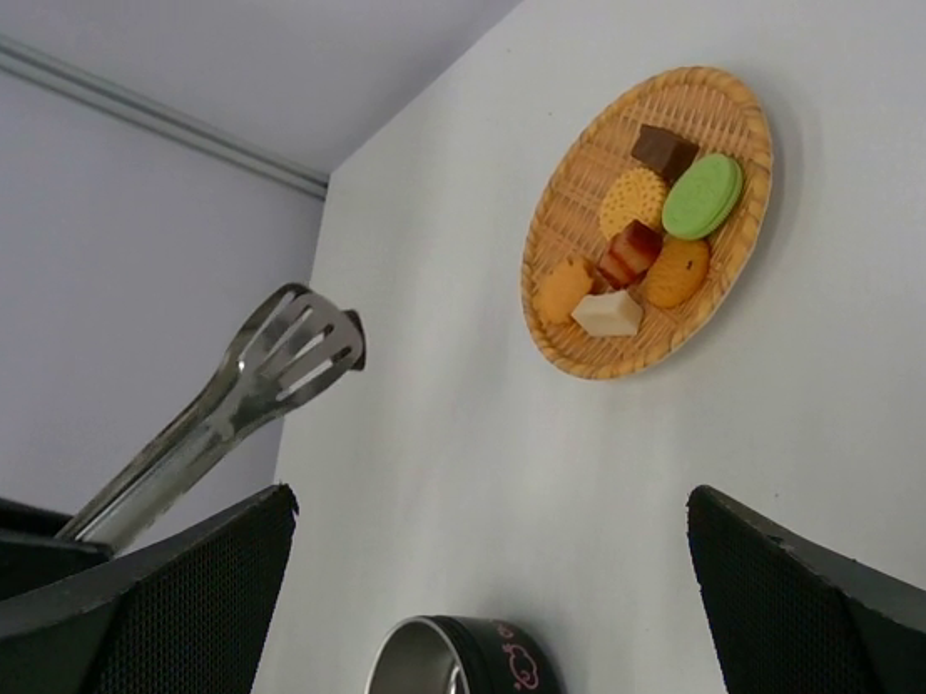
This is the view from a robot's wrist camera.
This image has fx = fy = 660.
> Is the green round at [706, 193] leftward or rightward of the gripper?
right
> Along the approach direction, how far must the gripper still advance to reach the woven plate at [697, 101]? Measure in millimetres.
272
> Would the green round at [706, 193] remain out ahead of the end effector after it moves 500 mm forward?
no
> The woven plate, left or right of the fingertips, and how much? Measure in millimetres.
right by 110
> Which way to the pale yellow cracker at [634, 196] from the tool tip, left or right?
right
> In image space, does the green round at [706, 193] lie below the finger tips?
no
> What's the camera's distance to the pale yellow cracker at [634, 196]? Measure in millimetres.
370
